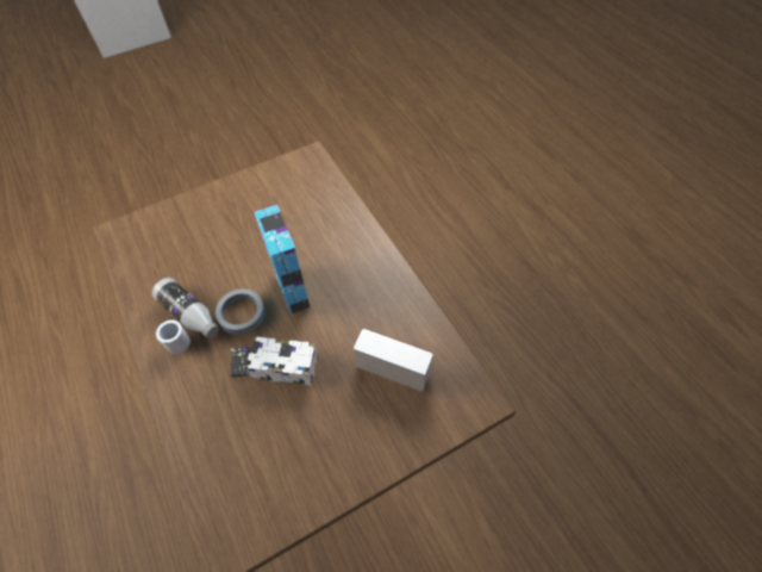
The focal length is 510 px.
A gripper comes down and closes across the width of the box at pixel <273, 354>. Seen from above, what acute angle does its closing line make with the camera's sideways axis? 81 degrees
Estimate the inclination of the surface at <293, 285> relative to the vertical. 0 degrees
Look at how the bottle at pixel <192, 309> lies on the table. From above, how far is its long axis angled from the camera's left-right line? 40 degrees
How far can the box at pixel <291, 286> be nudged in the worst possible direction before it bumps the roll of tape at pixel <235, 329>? 5 cm
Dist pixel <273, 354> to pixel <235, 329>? 12 cm
